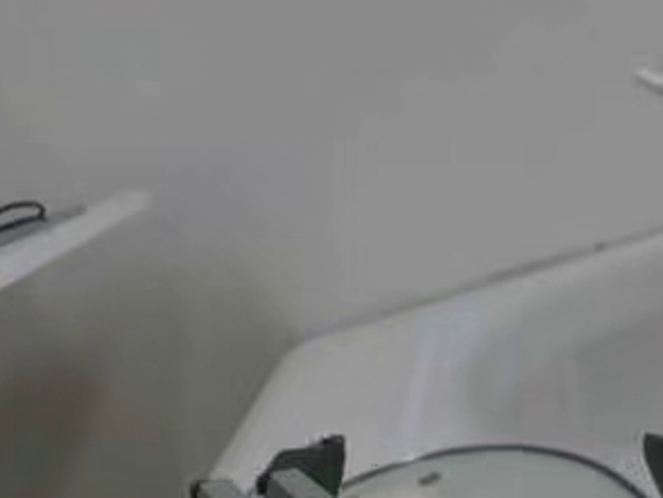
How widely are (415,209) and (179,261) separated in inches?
10.21

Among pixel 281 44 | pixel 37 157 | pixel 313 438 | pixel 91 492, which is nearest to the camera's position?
pixel 313 438

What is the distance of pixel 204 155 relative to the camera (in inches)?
31.01

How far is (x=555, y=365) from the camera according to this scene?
534 millimetres

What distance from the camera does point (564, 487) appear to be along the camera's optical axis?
39.5cm

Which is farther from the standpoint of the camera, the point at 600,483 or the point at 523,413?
the point at 523,413

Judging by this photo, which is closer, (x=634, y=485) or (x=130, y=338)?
(x=634, y=485)

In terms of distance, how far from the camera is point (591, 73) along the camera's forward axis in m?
0.684

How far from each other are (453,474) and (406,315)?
33.1 centimetres

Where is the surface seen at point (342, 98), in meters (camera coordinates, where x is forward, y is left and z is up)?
(0.741, -0.014, 0.146)

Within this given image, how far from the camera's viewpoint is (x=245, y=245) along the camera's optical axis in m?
0.809

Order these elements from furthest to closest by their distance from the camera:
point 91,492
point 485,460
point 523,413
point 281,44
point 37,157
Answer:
point 91,492 → point 37,157 → point 281,44 → point 523,413 → point 485,460

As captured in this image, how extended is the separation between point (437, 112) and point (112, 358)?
0.459 m

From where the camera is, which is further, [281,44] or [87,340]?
[87,340]

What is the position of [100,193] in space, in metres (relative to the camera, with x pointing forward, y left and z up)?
(0.821, 0.233, 0.056)

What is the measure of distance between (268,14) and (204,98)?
104mm

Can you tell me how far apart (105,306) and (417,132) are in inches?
15.56

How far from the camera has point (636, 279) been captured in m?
0.622

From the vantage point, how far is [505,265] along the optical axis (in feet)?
2.485

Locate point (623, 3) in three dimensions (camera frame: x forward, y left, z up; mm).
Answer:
(659, -268, 225)

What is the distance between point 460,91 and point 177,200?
0.312m

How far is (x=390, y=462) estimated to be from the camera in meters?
0.495

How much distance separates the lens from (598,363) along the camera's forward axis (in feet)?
1.666
